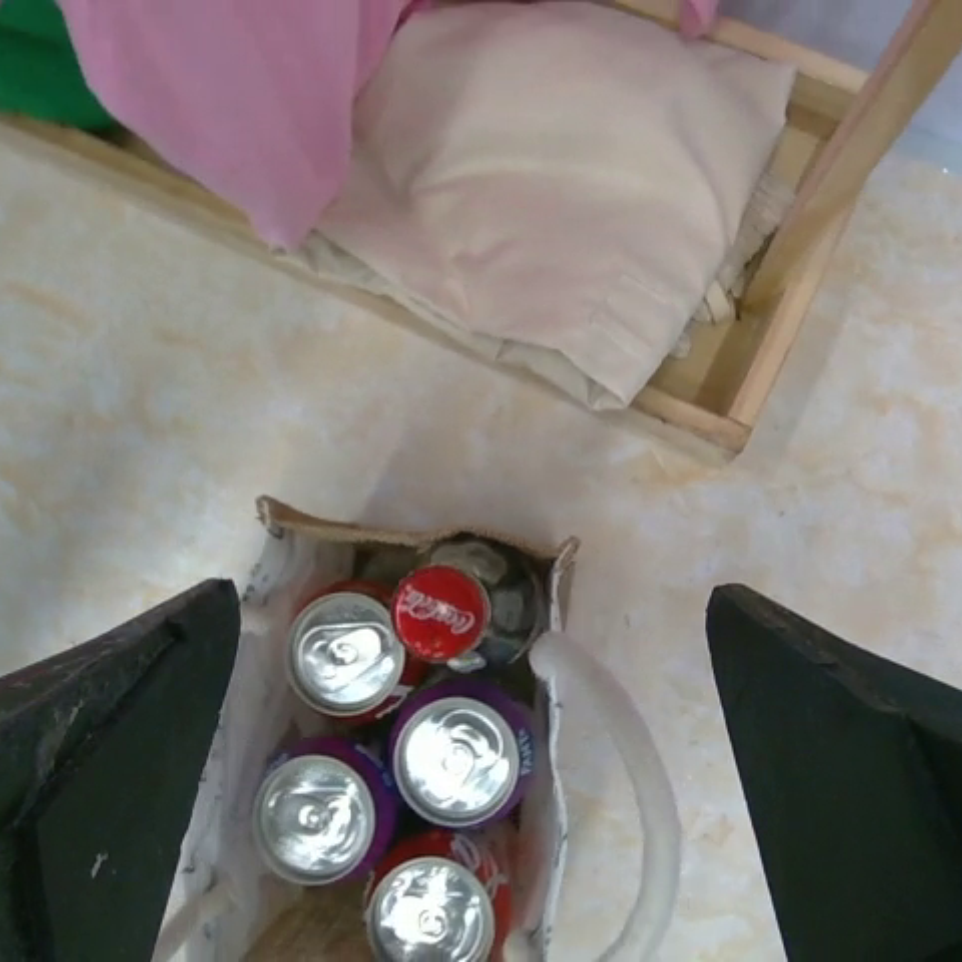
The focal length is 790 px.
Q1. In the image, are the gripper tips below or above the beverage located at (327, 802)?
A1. above

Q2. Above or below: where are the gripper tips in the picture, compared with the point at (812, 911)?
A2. above

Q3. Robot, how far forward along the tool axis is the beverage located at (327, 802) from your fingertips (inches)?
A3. about 1.3 inches

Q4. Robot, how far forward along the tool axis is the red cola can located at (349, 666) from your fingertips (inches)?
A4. about 3.2 inches

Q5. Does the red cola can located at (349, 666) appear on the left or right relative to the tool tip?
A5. left

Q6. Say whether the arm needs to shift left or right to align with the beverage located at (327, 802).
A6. left

